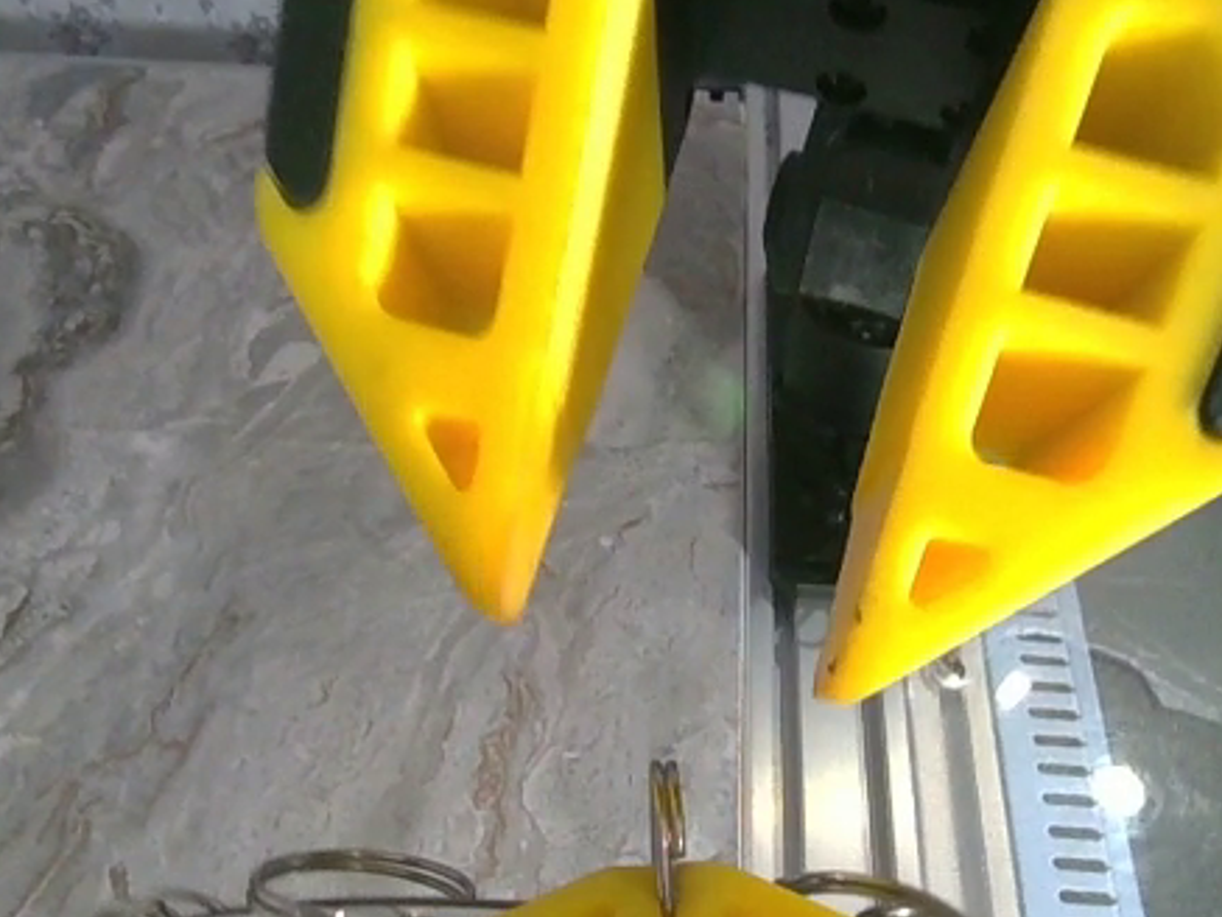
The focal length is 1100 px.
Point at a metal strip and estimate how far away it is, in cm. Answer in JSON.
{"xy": [1072, 798], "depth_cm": 37.6}
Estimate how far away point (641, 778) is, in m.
0.374
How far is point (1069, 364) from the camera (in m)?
0.082
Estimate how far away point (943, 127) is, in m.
0.136
